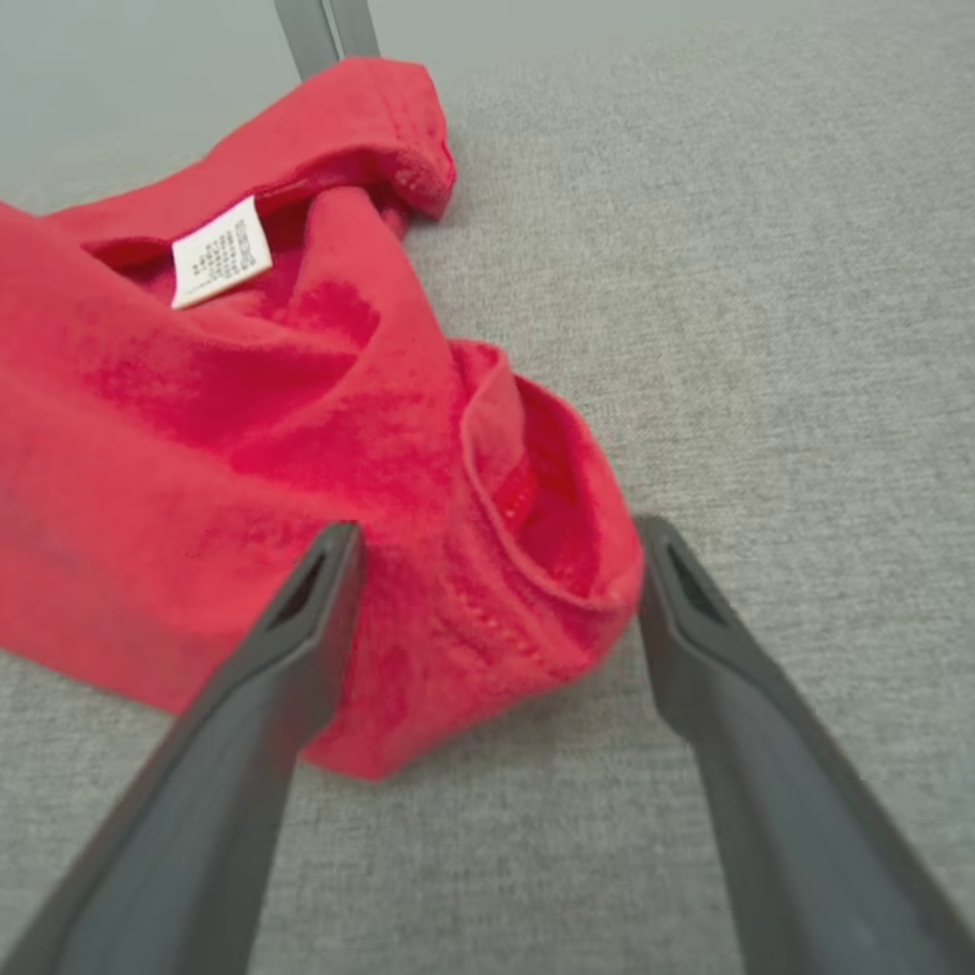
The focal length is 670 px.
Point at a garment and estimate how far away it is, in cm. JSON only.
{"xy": [69, 455], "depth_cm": 12.1}
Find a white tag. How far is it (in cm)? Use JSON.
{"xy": [220, 252], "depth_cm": 16.6}
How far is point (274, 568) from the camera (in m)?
0.115
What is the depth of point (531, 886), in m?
0.092
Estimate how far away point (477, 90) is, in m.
0.265
